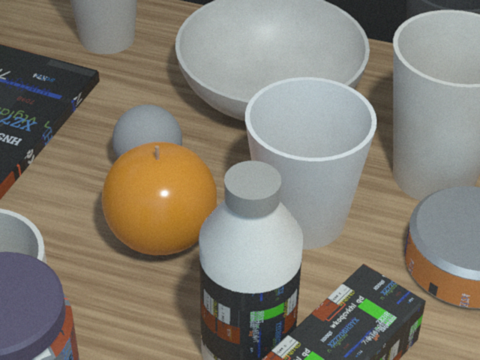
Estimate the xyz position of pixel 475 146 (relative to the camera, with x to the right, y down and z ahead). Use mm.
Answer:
(158, -22, 699)

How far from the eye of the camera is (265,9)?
0.86 m

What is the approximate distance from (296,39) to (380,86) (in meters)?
0.08

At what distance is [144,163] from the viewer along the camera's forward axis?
664 millimetres

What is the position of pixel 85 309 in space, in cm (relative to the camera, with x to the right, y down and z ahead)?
(-9.8, 8.2, 66.6)

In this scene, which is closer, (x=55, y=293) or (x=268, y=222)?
(x=55, y=293)

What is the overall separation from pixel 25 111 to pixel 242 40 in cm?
18.8

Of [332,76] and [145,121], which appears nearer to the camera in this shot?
[145,121]

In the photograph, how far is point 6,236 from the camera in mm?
627

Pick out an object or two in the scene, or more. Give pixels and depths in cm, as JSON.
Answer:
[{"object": "bowl", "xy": [267, 48], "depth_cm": 86.0}]

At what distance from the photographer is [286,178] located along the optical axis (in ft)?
2.14

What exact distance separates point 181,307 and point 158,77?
9.53 inches

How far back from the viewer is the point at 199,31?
0.83m

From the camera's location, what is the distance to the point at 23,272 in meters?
0.52

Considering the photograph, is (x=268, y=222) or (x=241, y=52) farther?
(x=241, y=52)

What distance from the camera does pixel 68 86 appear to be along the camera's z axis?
2.677 ft

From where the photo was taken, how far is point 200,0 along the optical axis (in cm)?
127.6
